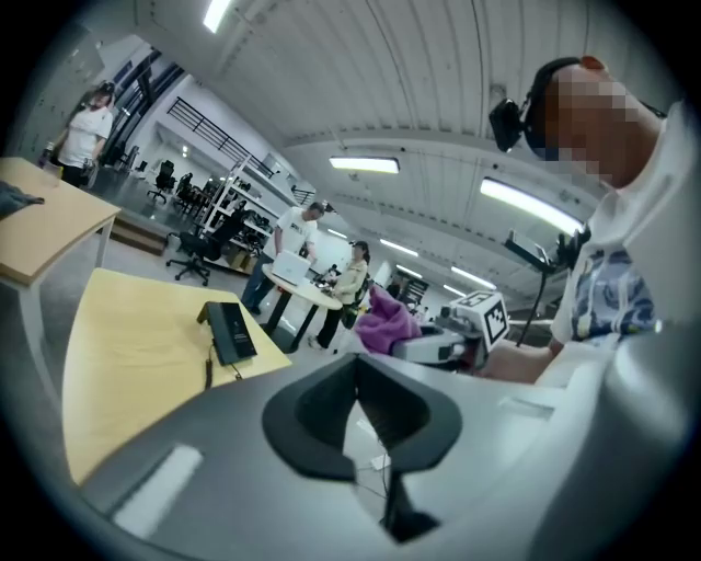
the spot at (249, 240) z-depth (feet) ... 9
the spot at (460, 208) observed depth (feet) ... 7
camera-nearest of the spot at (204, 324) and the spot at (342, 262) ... spot at (204, 324)
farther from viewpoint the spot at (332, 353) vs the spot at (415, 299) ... spot at (415, 299)
